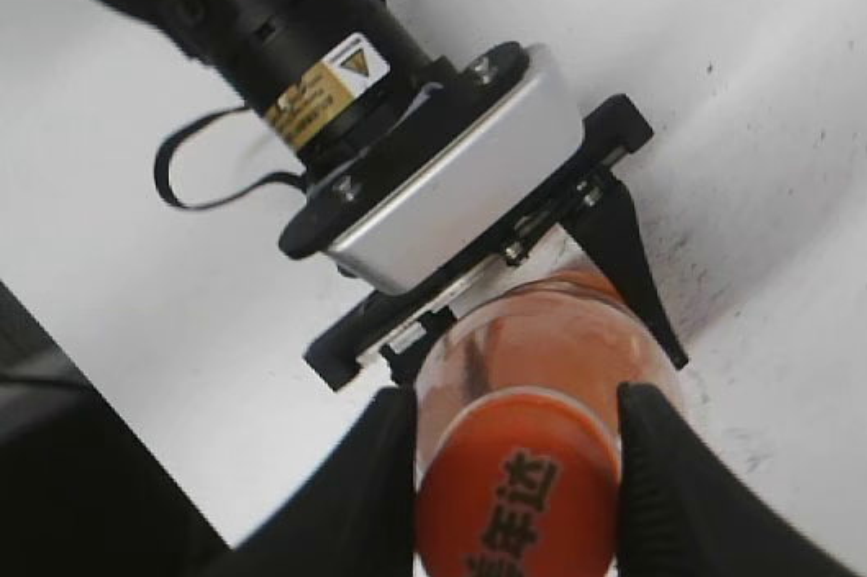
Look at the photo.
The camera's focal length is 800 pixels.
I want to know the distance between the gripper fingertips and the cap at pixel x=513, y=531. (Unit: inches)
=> about 0.8 inches
